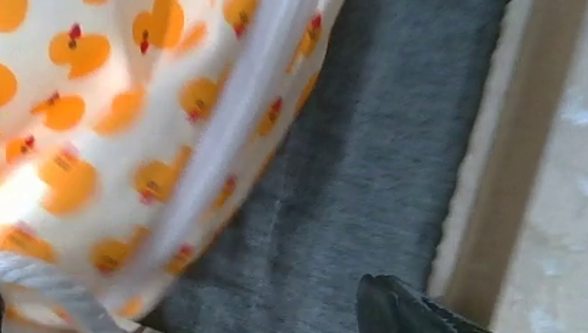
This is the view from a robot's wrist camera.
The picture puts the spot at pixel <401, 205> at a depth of 17.3 cm.
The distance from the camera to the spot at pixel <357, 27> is 17.4 cm.
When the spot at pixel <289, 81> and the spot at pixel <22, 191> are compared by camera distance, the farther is the spot at pixel <289, 81>.
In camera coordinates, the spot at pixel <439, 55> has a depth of 16.9 cm.
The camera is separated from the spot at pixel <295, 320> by 18.2 cm.
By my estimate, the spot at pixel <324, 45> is 16.7 cm from the camera.
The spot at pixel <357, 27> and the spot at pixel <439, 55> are 2.3 cm apart.
